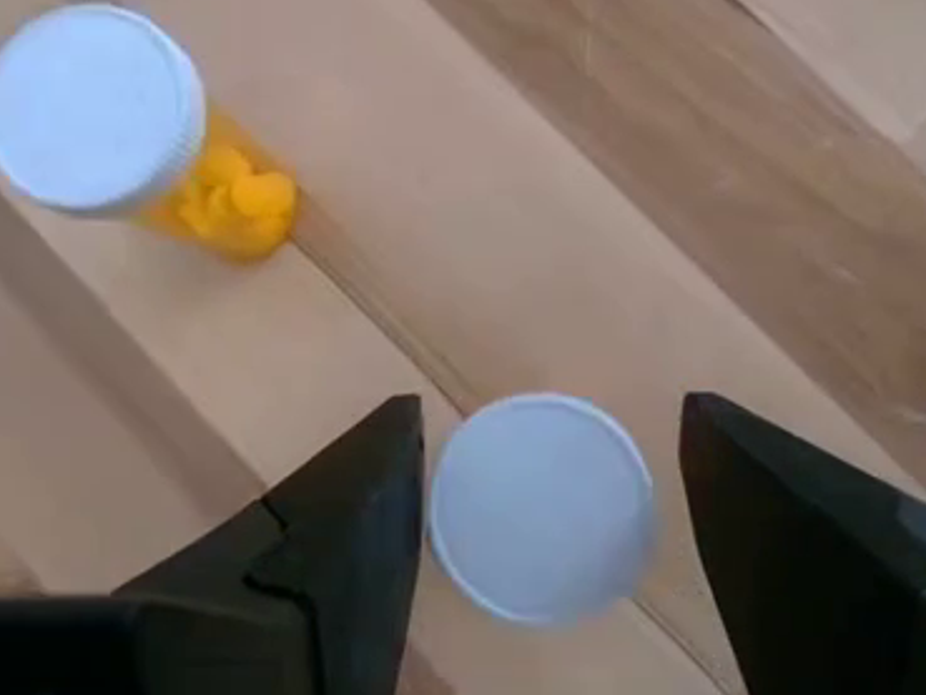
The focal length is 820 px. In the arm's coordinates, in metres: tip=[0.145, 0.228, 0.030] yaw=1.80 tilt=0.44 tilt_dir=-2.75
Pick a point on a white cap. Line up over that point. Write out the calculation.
White cap: at (96, 89)
Going straight down, the gripper lands at: (567, 423)
Offset right in the picture: about -0.058 m
Offset up in the picture: about 0.041 m
Picture right, in the arm's axes = (cos(yaw), sin(yaw)) = (cos(1.80), sin(1.80)) = (-0.227, 0.974)
Picture up, in the arm's axes = (-sin(yaw), cos(yaw)) = (-0.974, -0.227)
Move = offset right * picture right + offset up * picture up = -0.058 * (-0.227, 0.974) + 0.041 * (-0.974, -0.227) = (-0.027, -0.066) m
New position = tip + move = (0.145, 0.228) + (-0.027, -0.066) = (0.118, 0.162) m
Distance to move = sqrt((-0.027)^2 + (-0.066)^2) = 0.071 m
Lined up to begin with (within 0.02 m)? 0.071 >= 0.02, so no
